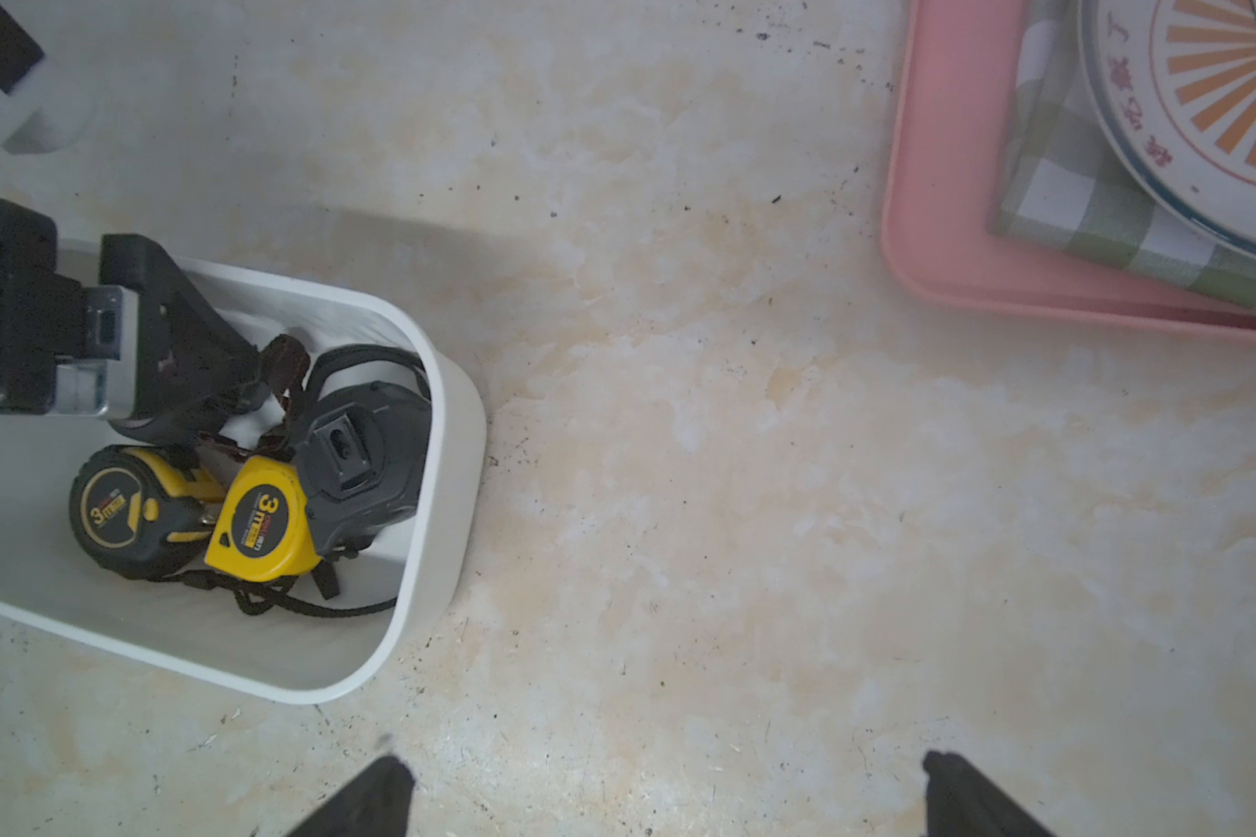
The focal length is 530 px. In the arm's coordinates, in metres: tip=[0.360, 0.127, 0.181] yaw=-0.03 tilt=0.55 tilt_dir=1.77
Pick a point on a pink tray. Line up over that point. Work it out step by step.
Pink tray: pixel (950, 261)
Where the gripper would land: (721, 598)
Gap right in the image ≈ 0.110 m
Gap up in the image ≈ 0.153 m
Image right, in the arm's axes = (cos(yaw), sin(yaw)) = (cos(-0.03), sin(-0.03)) = (1.000, -0.030)
Image up, in the arm's axes = (-sin(yaw), cos(yaw)) = (0.030, 1.000)
Move = gap right × image right + gap up × image up = 0.110 × (1.000, -0.030) + 0.153 × (0.030, 1.000) = (0.115, 0.150) m
Goal = tip + move = (0.360, 0.127) + (0.115, 0.150) = (0.475, 0.277) m
Distance to move = √(0.115² + 0.150²) = 0.189 m
Lined up to begin with (within 0.02 m)? 0.189 ≥ 0.02, so no
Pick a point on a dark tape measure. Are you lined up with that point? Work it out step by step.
Dark tape measure: pixel (146, 492)
Where the gripper would land: (721, 598)
Gap right in the image ≈ -0.285 m
Gap up in the image ≈ 0.049 m
Image right, in the arm's axes = (cos(yaw), sin(yaw)) = (cos(-0.03), sin(-0.03)) = (1.000, -0.030)
Image up, in the arm's axes = (-sin(yaw), cos(yaw)) = (0.030, 1.000)
Move = gap right × image right + gap up × image up = -0.285 × (1.000, -0.030) + 0.049 × (0.030, 1.000) = (-0.284, 0.058) m
Goal = tip + move = (0.360, 0.127) + (-0.284, 0.058) = (0.076, 0.185) m
Distance to move = √((-0.284)² + 0.058²) = 0.290 m
Lined up (within 0.02 m)? 0.290 ≥ 0.02, so no
